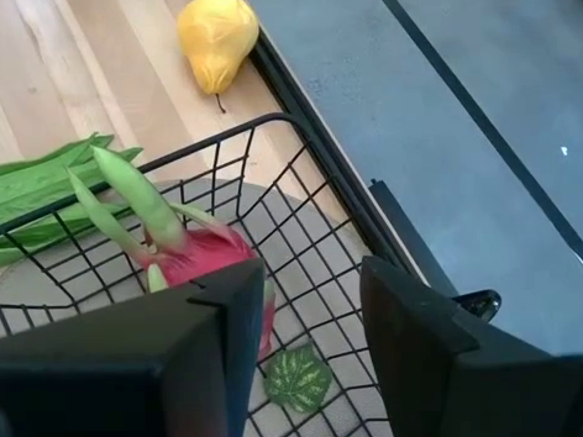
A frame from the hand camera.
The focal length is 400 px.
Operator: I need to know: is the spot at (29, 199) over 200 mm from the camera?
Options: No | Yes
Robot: Yes
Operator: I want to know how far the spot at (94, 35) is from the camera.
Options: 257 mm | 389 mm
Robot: 389 mm
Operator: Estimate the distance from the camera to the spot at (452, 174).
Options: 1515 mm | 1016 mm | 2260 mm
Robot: 1515 mm
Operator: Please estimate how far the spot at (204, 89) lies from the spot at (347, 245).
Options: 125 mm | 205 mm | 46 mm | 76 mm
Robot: 205 mm
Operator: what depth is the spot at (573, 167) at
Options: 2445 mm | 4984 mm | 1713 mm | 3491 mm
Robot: 1713 mm
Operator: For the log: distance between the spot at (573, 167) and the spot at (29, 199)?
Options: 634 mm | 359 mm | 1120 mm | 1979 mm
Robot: 1979 mm
